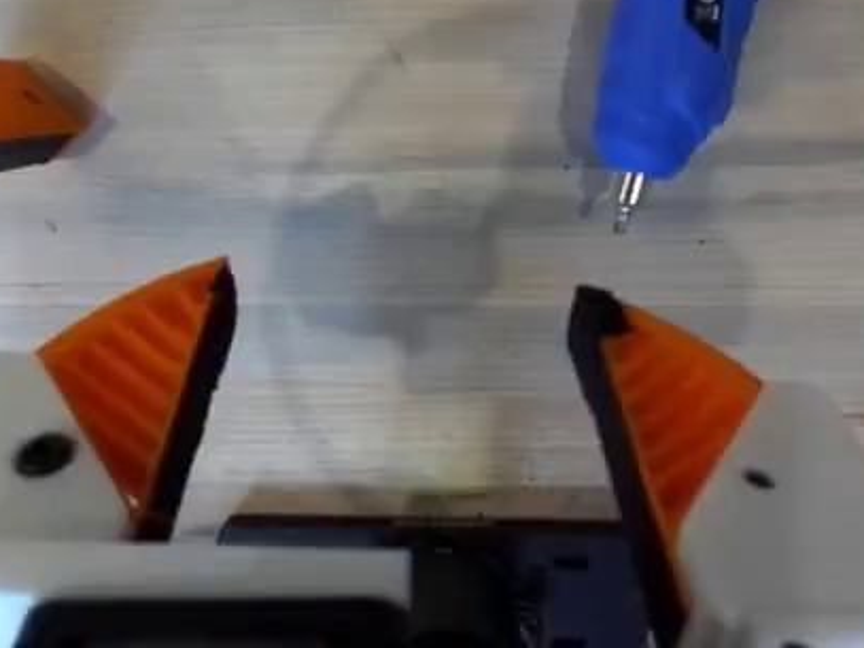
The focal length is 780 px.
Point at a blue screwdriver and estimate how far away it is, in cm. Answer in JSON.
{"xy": [682, 15], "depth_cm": 25.6}
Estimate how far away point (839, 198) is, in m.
0.308
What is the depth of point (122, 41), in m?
0.310
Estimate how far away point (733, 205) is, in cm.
31.0
